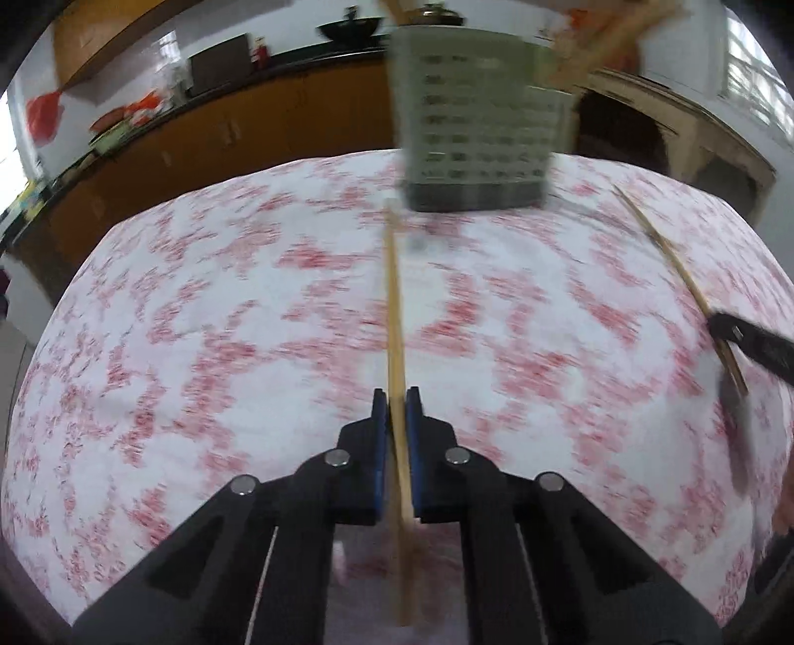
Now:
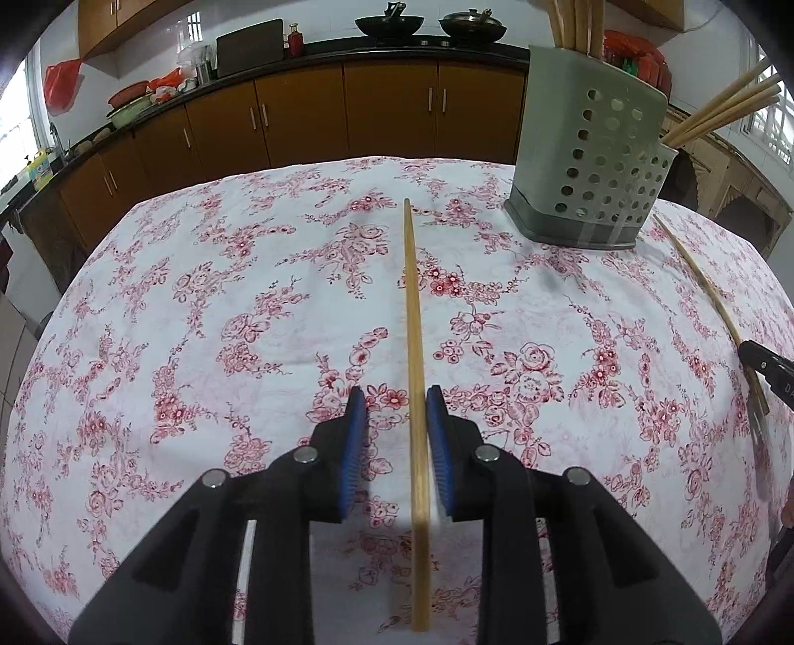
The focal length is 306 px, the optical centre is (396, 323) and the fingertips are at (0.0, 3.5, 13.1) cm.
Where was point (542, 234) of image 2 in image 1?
[422, 204]
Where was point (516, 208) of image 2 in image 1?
[407, 185]
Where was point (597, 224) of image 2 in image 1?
[480, 184]
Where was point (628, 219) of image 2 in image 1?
[519, 174]
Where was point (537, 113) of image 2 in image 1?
[398, 92]
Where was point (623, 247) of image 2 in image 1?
[524, 204]
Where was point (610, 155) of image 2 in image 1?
[471, 112]
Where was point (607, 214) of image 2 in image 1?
[489, 172]
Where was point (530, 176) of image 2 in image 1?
[404, 152]
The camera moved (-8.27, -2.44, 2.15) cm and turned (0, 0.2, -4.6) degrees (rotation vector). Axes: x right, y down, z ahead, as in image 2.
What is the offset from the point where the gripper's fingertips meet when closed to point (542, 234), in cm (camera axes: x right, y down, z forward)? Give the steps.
Match in image 1: (422, 204)
Lens distortion: too large to triangulate
Depth by eye ≈ 20.5 cm
Right of the camera ≈ 11.0 cm
Down from the camera ≈ -6.7 cm
From the fingertips = (right, down, depth) − fingertips = (11.0, -6.7, 20.5) − (0.0, 3.5, 13.1) = (11.0, -10.2, 7.4) cm
Would the fingertips close on that exact spot? no
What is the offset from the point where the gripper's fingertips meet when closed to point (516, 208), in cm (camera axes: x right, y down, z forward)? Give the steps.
Match in image 1: (407, 185)
Lens distortion: too large to triangulate
Depth by eye ≈ 22.1 cm
Right of the camera ≈ 9.8 cm
Down from the camera ≈ -9.3 cm
From the fingertips = (right, down, depth) − fingertips = (9.8, -9.3, 22.1) − (0.0, 3.5, 13.1) = (9.8, -12.8, 9.0) cm
Would the fingertips close on that exact spot? no
